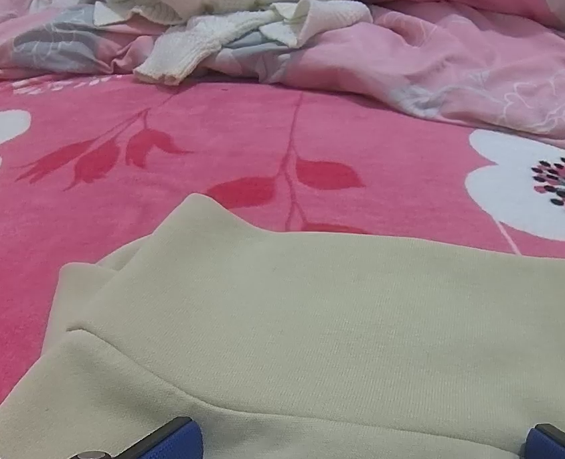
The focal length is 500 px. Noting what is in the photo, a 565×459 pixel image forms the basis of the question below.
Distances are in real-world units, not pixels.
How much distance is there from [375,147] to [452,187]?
75 mm

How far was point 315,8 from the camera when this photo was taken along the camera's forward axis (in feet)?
1.543

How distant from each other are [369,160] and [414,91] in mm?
123

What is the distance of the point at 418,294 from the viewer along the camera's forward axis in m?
0.170

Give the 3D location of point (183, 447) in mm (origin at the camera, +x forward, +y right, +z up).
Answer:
(118, -27, -54)

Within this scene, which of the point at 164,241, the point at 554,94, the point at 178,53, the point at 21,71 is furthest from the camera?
the point at 21,71

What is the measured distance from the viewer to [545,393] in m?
0.132

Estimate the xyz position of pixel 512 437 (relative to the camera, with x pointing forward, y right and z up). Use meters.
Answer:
(0.122, 0.064, -0.058)

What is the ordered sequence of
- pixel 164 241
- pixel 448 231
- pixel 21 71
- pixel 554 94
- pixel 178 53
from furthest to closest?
pixel 21 71 → pixel 178 53 → pixel 554 94 → pixel 448 231 → pixel 164 241

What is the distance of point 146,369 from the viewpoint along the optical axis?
150 mm

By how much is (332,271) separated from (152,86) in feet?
1.344

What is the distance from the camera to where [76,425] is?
0.134 meters

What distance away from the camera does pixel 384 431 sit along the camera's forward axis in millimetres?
126

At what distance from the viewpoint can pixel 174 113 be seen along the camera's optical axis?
0.449 m

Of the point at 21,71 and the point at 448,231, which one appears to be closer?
the point at 448,231

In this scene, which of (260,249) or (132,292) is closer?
(132,292)

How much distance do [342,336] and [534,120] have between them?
371 mm

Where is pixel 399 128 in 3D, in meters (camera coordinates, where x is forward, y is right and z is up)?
(0.423, 0.099, 0.090)

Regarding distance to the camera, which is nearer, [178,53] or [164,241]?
[164,241]

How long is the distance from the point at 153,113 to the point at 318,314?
33.8 centimetres

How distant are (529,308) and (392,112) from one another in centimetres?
32.4

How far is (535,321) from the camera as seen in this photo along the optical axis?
0.151 meters

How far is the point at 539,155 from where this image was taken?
0.400 meters
